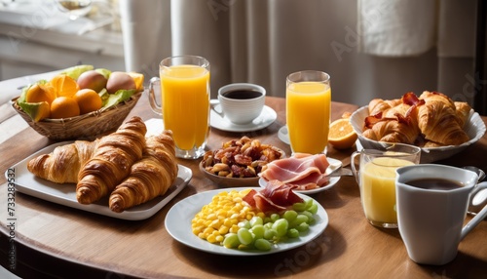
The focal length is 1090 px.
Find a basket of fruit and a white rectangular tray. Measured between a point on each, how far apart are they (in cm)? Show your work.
Basket of fruit: pixel (79, 102), depth ≈ 196.8 cm
White rectangular tray: pixel (102, 204), depth ≈ 171.4 cm
Offset across the image ≈ 18.3 cm
Depth offset = 196.8 - 171.4 = 25.4 cm
Distance = √(offset across the image² + depth offset²) = √(18.3² + 25.4²) = 31.3 cm
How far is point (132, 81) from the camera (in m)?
2.049
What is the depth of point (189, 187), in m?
1.798
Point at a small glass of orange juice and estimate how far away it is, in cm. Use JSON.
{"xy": [184, 102], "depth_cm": 192.4}
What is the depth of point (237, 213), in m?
1.637
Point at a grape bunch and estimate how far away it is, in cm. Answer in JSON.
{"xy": [272, 227], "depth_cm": 159.5}
